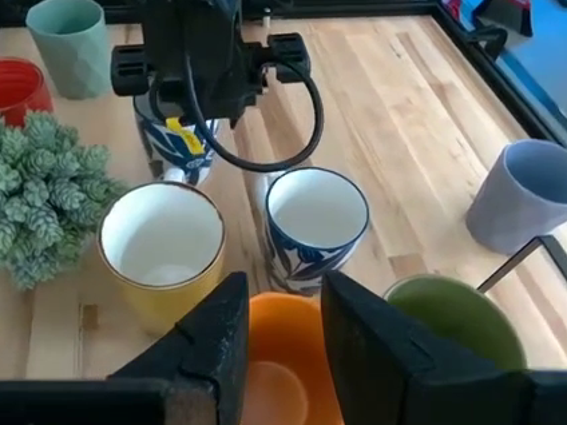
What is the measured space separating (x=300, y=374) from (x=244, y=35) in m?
0.551

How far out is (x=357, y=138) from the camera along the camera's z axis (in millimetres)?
581

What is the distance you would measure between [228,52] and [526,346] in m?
0.384

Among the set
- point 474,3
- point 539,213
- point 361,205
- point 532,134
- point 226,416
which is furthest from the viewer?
point 474,3

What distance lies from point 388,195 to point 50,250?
36.9 cm

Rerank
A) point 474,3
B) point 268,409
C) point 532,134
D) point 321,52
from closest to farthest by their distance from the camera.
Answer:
point 268,409, point 532,134, point 321,52, point 474,3

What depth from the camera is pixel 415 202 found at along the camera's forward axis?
52.6 centimetres

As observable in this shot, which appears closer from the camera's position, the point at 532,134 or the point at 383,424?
the point at 383,424

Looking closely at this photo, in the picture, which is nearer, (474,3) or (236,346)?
(236,346)

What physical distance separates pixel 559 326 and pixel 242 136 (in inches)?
15.72

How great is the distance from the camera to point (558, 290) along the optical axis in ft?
1.572

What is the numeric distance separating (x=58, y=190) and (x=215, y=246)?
129 millimetres

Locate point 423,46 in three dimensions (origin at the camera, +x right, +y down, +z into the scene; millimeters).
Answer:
(230, -276, 742)

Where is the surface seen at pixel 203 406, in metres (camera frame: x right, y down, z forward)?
(-0.009, 0.022, 0.048)

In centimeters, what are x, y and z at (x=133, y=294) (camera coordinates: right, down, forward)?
(-10.7, 5.8, 29.9)

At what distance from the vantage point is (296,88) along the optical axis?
2.056 feet

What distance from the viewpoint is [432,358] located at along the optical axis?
2.57 inches

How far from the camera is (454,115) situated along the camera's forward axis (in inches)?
25.16

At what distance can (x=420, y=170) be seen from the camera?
0.560 m

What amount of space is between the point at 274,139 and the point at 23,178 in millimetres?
313

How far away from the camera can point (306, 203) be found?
15.22 inches

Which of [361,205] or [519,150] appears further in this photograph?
[519,150]

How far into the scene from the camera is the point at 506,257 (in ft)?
1.626
